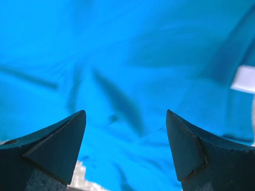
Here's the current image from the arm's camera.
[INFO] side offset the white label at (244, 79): Right 121 mm.
